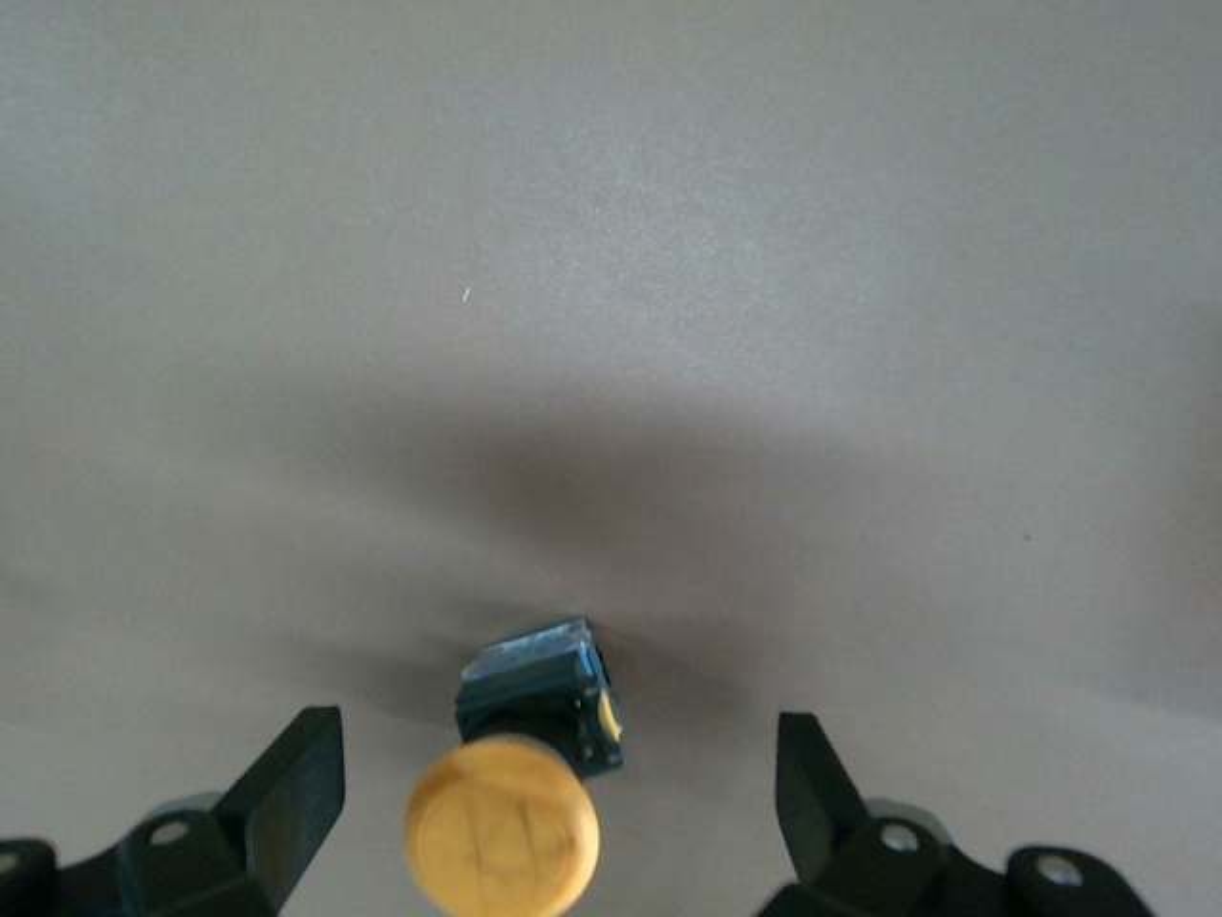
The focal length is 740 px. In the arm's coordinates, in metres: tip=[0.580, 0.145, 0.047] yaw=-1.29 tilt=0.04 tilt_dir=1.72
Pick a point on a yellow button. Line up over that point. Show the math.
Yellow button: pixel (503, 828)
Where the gripper would land: (567, 730)
Gap right in the image ≈ -0.009 m
Gap up in the image ≈ -0.008 m
Image right, in the arm's axes = (cos(yaw), sin(yaw)) = (cos(-1.29), sin(-1.29)) = (0.277, -0.961)
Image up, in the arm's axes = (-sin(yaw), cos(yaw)) = (0.961, 0.277)
Move = gap right × image right + gap up × image up = -0.009 × (0.277, -0.961) + (-0.008) × (0.961, 0.277) = (-0.010, 0.006) m
Goal = tip + move = (0.580, 0.145) + (-0.010, 0.006) = (0.570, 0.151) m
Distance to move = √((-0.010)² + 0.006²) = 0.012 m
Lined up to begin with (within 0.02 m)? 0.012 < 0.02, so yes
